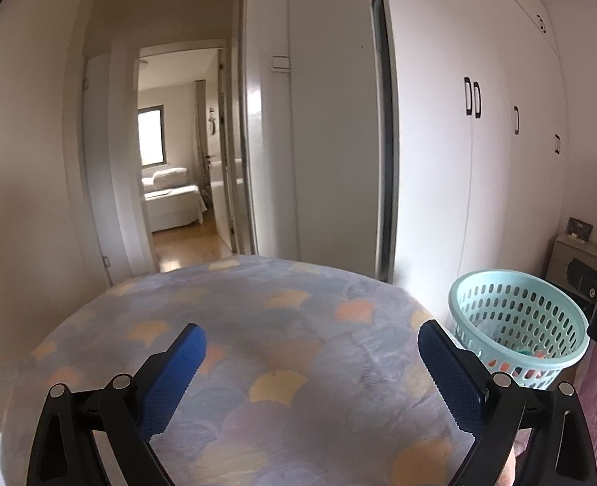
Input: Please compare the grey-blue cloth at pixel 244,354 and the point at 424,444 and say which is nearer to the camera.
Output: point at 424,444
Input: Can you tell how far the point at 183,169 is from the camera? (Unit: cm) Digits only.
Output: 409.9
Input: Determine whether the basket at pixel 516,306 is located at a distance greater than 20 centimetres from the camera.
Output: Yes.
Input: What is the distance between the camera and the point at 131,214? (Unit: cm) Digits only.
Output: 187.7
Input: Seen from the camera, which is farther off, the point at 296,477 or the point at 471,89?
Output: point at 471,89
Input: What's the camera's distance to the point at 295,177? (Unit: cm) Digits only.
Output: 107.2
